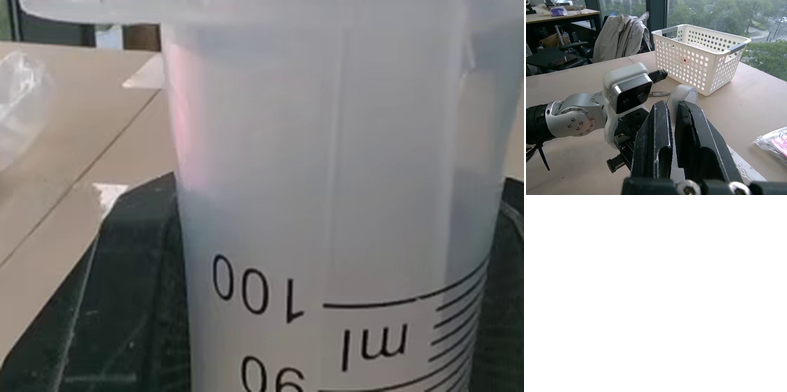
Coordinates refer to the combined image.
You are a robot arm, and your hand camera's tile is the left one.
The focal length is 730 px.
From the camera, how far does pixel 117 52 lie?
57.2 centimetres

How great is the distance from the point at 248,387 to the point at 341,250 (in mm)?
20

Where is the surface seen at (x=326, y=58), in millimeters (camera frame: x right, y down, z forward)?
(6, -12, 62)

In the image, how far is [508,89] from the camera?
6.9 centimetres

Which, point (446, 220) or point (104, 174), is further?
point (104, 174)

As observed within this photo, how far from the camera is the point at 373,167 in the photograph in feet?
0.214

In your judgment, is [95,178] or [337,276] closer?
[337,276]

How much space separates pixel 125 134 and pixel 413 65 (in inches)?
14.82

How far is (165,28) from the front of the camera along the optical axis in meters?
0.071

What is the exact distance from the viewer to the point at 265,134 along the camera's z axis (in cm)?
6.6

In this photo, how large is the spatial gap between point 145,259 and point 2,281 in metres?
0.235

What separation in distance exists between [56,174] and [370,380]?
32.6cm

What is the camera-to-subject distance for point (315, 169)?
0.216 ft

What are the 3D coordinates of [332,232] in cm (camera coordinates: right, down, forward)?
(0.6, 0.3, 6.8)

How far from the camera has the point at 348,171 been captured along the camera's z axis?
65mm

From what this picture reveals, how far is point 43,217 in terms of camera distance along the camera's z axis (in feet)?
1.104
